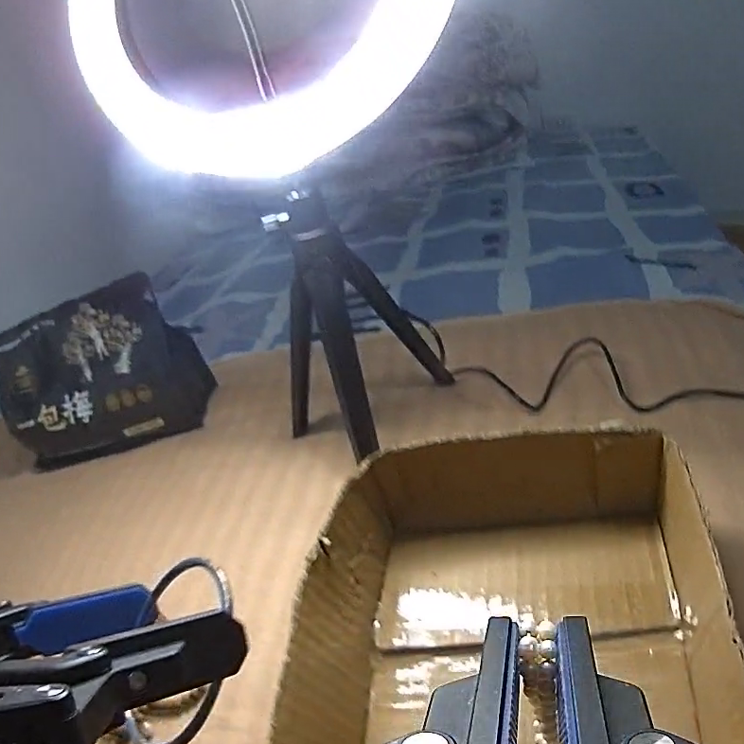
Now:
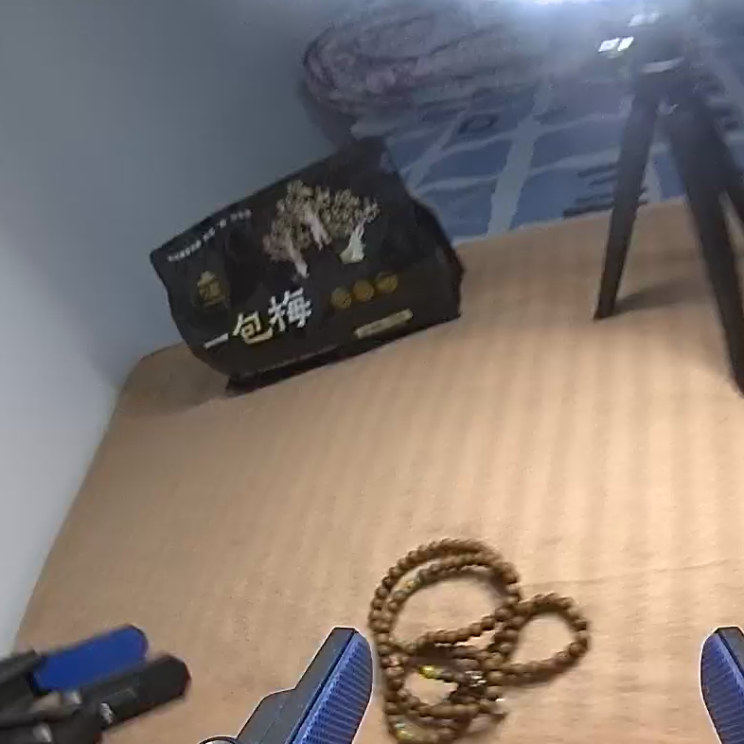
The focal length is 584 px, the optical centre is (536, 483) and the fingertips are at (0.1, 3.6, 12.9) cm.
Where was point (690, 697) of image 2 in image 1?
[258, 737]
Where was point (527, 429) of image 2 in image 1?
[212, 527]
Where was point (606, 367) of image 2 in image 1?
[280, 480]
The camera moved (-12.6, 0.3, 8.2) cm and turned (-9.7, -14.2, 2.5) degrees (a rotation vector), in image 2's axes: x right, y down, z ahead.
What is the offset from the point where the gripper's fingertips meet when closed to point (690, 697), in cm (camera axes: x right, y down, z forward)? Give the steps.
Same point in image 1: (258, 737)
Lens distortion: too large to triangulate
Depth by eye: about 21.3 cm
Right of the camera: about 6.1 cm
Down from the camera: about 8.4 cm
Offset = (right, down, depth) - fingertips = (6.1, 8.4, 21.3) - (0.1, 3.6, 12.9) = (6.0, 4.8, 8.4) cm
Between the fingers? no
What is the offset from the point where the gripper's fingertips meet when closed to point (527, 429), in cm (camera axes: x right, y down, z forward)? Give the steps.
Same point in image 1: (212, 527)
Lens distortion: too large to triangulate
Depth by eye: about 33.0 cm
Right of the camera = (x - centre x) * depth / focal length = (527 - 536) * 33.0 / 584 = -0.5 cm
Down from the camera = (y - centre y) * depth / focal length = (429 - 483) * 33.0 / 584 = -3.1 cm
Offset = (right, down, depth) - fingertips = (-0.5, -3.1, 33.0) - (0.1, 3.6, 12.9) = (-0.6, -6.7, 20.1) cm
Between the fingers? no
